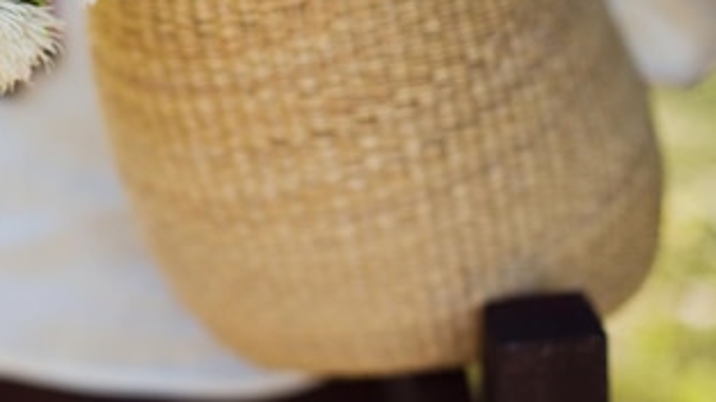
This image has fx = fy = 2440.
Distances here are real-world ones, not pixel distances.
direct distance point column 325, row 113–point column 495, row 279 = 12.5 centimetres
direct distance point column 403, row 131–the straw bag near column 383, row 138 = 1.0 centimetres
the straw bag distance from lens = 113.2 centimetres
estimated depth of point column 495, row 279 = 116.7 centimetres
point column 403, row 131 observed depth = 113.3 centimetres
